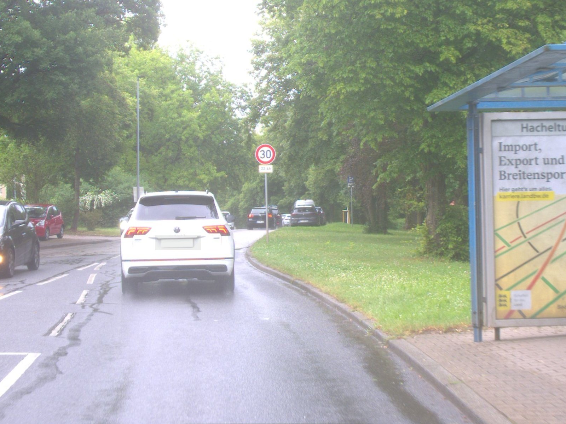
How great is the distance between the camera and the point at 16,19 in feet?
136

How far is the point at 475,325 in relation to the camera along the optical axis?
40.8 ft

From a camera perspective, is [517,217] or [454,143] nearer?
[517,217]

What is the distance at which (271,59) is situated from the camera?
5619cm

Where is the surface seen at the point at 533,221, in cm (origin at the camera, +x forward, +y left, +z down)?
(1137, -234, 9)

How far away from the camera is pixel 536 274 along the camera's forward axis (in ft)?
37.3

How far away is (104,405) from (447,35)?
16.0 metres

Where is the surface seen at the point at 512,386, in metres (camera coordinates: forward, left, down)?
(8.98, -1.69, 1.28)

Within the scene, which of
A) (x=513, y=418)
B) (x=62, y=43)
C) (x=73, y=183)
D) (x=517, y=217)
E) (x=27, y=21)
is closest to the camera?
(x=513, y=418)

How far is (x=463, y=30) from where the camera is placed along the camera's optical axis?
2314 cm

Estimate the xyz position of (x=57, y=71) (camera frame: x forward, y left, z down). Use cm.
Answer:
(4275, 798, -493)

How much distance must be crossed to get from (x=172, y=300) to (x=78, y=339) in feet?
17.1

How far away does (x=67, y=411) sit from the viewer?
28.2ft

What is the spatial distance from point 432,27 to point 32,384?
15221 mm

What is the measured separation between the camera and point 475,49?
1073 inches

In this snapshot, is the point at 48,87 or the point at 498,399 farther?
the point at 48,87

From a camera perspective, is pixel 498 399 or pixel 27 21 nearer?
pixel 498 399

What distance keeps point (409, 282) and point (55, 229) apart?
3494 centimetres

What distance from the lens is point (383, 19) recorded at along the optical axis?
2315 centimetres

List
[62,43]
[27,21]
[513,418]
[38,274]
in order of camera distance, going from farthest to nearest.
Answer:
[27,21]
[62,43]
[38,274]
[513,418]

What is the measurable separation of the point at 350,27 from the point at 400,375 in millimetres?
13345

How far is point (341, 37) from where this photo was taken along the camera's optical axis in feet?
80.3

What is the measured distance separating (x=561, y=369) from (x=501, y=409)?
5.70ft
